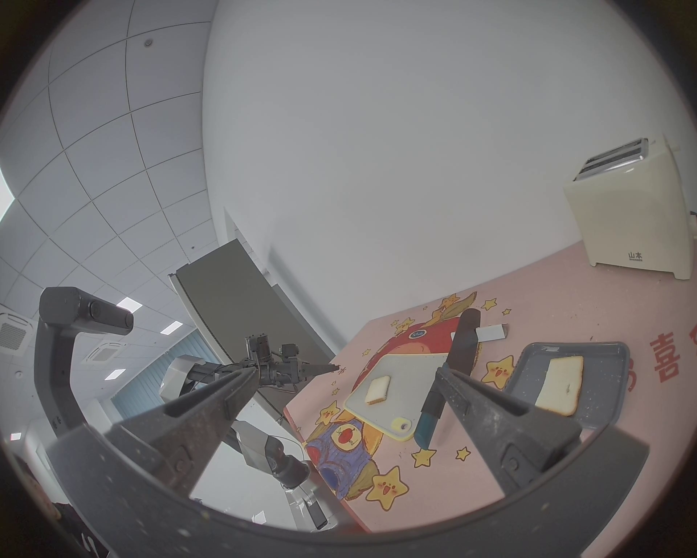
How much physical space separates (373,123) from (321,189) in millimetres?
339

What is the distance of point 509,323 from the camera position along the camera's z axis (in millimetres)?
284

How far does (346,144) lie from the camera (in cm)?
52.0

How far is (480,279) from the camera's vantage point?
470 millimetres

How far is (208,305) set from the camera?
90.2 centimetres

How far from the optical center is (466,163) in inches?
13.64

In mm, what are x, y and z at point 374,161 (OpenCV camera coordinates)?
(76, -351, 501)

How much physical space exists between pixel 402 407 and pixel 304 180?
0.847 metres

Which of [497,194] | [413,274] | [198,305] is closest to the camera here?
[497,194]

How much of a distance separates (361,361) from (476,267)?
1.524ft

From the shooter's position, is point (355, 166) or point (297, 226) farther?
point (297, 226)

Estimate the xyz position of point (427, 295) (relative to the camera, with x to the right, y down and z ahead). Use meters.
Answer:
(0.279, 0.053, 0.631)

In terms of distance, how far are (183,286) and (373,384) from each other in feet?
3.646

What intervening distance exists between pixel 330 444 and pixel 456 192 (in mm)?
651

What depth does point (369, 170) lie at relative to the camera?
525 millimetres

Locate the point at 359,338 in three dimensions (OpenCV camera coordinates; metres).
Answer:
(0.051, 0.265, 0.830)

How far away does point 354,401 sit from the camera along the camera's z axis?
0.425 meters

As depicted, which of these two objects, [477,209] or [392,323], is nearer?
[477,209]

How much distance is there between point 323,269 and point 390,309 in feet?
1.389

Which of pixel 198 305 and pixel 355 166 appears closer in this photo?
pixel 355 166

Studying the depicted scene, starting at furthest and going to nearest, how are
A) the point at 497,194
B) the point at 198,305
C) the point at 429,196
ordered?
the point at 198,305, the point at 429,196, the point at 497,194

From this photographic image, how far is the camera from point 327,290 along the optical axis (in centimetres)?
110.3

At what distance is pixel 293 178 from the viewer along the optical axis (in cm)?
77.8
